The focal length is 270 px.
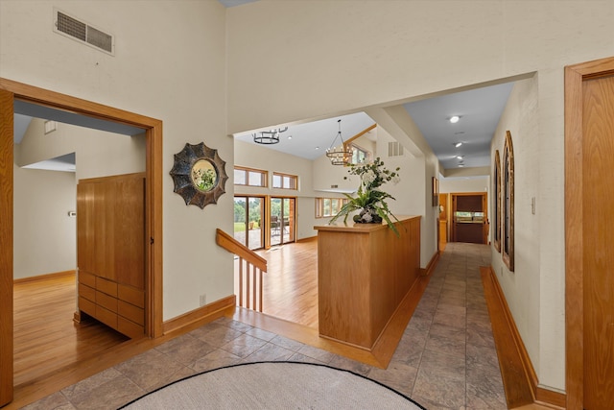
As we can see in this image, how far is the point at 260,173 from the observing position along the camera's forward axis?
941 cm

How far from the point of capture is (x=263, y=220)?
9680 millimetres

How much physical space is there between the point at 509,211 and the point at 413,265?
1.85 metres

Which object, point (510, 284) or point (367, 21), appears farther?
point (510, 284)

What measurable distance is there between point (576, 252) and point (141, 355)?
3.16 meters

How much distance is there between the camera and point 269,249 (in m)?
9.72

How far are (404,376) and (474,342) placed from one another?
969 mm

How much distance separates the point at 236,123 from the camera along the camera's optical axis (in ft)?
10.2

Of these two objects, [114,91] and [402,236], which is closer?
[114,91]

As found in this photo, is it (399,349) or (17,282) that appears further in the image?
(17,282)

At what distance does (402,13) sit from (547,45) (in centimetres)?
103

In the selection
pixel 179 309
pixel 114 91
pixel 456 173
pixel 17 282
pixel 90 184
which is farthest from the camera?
pixel 456 173

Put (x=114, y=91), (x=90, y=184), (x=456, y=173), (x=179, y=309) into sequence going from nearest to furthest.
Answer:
(x=114, y=91) → (x=179, y=309) → (x=90, y=184) → (x=456, y=173)

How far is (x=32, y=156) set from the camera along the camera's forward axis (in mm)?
5199

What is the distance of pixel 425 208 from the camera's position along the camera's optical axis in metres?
5.28

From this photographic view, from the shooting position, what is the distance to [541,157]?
1.66 m

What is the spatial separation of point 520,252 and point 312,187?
10.0 meters

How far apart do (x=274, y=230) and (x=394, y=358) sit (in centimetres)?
834

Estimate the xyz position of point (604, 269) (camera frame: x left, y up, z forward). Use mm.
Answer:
(-1742, -376, 1572)

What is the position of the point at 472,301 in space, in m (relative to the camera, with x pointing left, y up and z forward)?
(-2.21, -1.28, 3.60)

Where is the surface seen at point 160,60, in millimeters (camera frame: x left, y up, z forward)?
(1394, 1371, 2562)

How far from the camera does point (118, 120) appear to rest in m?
2.29

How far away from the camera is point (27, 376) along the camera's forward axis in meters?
2.41
